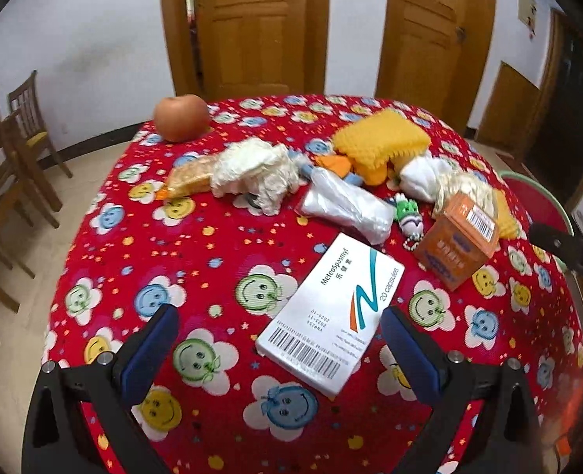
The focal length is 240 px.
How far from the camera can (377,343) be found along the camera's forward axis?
12.5 cm

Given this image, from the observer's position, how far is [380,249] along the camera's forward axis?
17.1 cm

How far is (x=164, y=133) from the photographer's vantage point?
0.25m

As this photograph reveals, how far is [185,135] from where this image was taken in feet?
0.86

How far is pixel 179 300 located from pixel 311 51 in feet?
5.31

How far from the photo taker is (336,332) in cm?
11.2

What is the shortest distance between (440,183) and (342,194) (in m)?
0.10

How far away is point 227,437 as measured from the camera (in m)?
0.09

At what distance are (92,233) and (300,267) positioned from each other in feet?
0.63

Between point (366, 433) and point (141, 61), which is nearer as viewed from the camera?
point (366, 433)

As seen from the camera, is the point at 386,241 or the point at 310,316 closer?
the point at 310,316

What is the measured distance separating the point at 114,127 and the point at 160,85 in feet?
1.72

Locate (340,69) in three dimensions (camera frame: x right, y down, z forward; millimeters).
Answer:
(320, -1055, 1233)

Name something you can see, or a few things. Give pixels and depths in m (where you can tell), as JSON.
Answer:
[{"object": "white capsule box", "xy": [334, 311], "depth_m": 0.120}, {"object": "orange carton", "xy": [457, 245], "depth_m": 0.125}, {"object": "apple", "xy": [181, 117], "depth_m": 0.244}, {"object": "clear plastic bag", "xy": [347, 207]}, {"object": "red smiley-flower cloth", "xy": [136, 260], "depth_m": 0.156}]

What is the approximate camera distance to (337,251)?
14.5cm

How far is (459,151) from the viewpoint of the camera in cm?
28.9

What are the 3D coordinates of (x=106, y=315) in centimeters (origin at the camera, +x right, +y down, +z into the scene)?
(-12.8, 5.5, 12.5)
